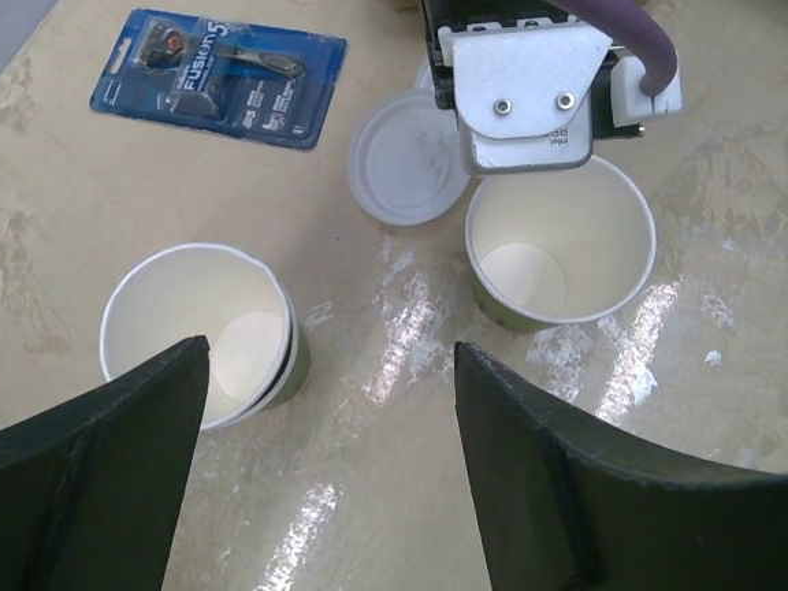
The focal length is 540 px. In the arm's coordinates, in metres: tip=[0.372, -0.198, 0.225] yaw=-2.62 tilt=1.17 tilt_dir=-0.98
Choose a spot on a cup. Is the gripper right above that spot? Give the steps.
Cup: at (561, 242)
Spot straight below the gripper: (394, 406)
Offset right in the image ≈ 0.111 m
Offset up in the image ≈ 0.097 m
Image right, in the arm's axes = (cos(yaw), sin(yaw)) = (cos(-2.62), sin(-2.62)) = (-0.867, -0.498)
Image up, in the arm's axes = (-sin(yaw), cos(yaw)) = (0.498, -0.867)
Move = offset right * image right + offset up * image up = 0.111 * (-0.867, -0.498) + 0.097 * (0.498, -0.867) = (-0.048, -0.139) m
Target = tip + move = (0.372, -0.198) + (-0.048, -0.139) = (0.324, -0.337) m
Distance to move = sqrt((-0.048)^2 + (-0.139)^2) = 0.147 m
Lined up (within 0.02 m)? 0.147 >= 0.02, so no
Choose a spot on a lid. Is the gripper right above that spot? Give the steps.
Lid: at (409, 177)
Spot straight below the gripper: (394, 406)
Offset right in the image ≈ 0.016 m
Offset up in the image ≈ 0.160 m
Image right, in the arm's axes = (cos(yaw), sin(yaw)) = (cos(-2.62), sin(-2.62)) = (-0.867, -0.498)
Image up, in the arm's axes = (-sin(yaw), cos(yaw)) = (0.498, -0.867)
Move = offset right * image right + offset up * image up = 0.016 * (-0.867, -0.498) + 0.160 * (0.498, -0.867) = (0.066, -0.147) m
Target = tip + move = (0.372, -0.198) + (0.066, -0.147) = (0.438, -0.345) m
Distance to move = sqrt(0.066^2 + (-0.147)^2) = 0.161 m
Lined up (within 0.02 m)? 0.161 >= 0.02, so no
